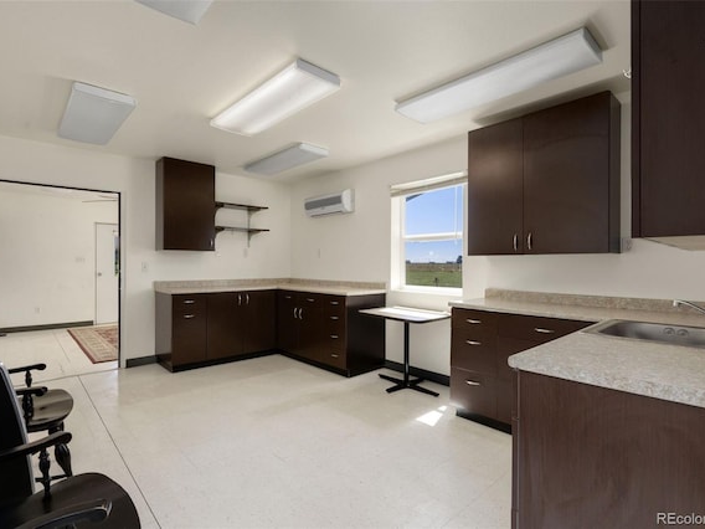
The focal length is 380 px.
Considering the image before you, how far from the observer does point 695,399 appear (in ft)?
3.23

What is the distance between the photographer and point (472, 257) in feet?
12.2

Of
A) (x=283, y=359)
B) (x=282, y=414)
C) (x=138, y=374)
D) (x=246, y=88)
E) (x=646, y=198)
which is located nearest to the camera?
(x=646, y=198)

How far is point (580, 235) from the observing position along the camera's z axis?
2745 millimetres

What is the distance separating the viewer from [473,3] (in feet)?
5.96

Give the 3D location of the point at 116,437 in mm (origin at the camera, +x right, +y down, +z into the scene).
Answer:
(-1696, 1240, 2677)

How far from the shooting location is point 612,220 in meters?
2.70

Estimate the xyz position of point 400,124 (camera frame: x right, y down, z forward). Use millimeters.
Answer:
(418, -1236, 3393)

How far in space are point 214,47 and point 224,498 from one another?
8.17 ft

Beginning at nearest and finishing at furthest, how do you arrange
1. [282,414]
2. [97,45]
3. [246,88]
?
[97,45] → [246,88] → [282,414]

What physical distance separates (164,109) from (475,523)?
11.3 feet

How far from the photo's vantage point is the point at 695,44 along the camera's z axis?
1143 mm

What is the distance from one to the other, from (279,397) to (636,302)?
2.95 metres

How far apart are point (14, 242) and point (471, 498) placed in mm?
7669

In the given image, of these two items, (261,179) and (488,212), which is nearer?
(488,212)

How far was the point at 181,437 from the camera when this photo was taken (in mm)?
2695

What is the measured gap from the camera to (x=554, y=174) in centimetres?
284

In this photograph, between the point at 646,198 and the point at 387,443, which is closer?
the point at 646,198

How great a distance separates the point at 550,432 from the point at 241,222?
4876mm

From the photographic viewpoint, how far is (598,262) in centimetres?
296

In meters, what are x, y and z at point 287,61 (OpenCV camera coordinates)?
(-0.40, -1.23, 2.29)

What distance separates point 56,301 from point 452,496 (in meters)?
7.45
